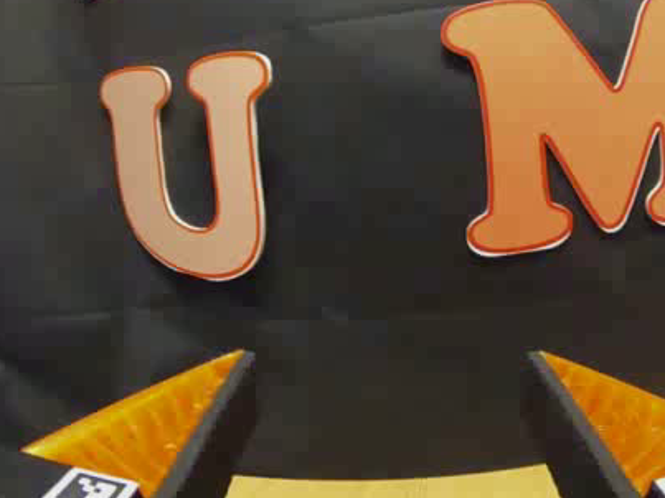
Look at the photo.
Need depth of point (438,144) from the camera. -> Around 0.615 metres
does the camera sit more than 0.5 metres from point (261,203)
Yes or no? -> Yes
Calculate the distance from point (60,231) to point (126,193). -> Around 0.140 metres
